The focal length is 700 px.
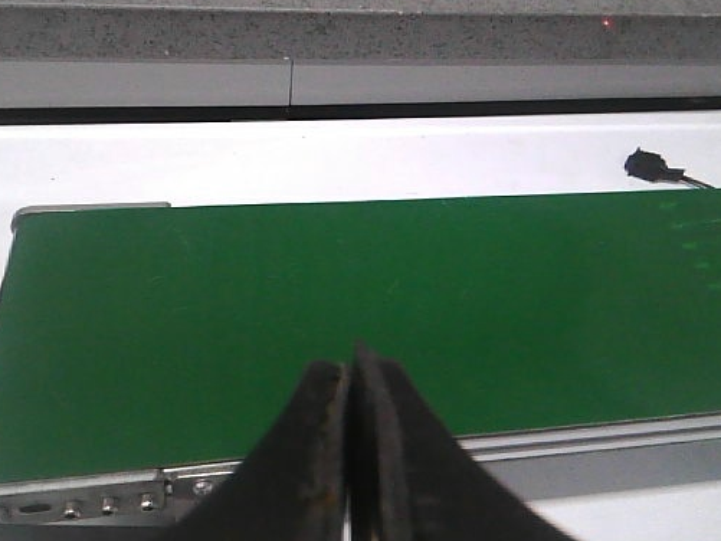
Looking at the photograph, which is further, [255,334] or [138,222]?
[138,222]

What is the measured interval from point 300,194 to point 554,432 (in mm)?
255

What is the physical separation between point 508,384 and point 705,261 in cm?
14.8

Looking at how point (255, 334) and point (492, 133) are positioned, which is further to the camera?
point (492, 133)

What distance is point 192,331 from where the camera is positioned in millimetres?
328

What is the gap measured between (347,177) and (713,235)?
24.1 cm

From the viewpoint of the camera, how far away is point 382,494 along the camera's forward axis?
0.083 m

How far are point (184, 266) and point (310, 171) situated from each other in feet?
0.603

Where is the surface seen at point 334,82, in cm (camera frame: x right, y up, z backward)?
(-2.0, 14.7, -54.6)

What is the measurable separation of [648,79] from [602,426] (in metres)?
0.381

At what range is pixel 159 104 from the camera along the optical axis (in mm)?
536

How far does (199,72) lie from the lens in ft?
1.709

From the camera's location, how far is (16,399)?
296 mm

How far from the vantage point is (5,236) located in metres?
0.442

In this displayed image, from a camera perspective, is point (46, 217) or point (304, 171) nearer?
point (46, 217)

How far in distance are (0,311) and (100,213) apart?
7.2cm

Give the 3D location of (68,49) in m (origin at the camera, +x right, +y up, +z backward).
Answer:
(-0.200, 0.151, -0.479)

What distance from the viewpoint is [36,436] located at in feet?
0.938

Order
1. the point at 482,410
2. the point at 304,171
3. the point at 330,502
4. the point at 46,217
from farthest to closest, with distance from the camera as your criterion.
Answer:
the point at 304,171
the point at 46,217
the point at 482,410
the point at 330,502

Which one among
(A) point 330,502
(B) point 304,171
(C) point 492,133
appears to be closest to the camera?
(A) point 330,502

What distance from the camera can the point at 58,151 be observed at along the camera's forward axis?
501 millimetres

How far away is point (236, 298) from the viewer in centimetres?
34.3

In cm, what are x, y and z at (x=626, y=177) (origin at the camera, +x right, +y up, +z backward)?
(20.4, 7.1, -54.5)
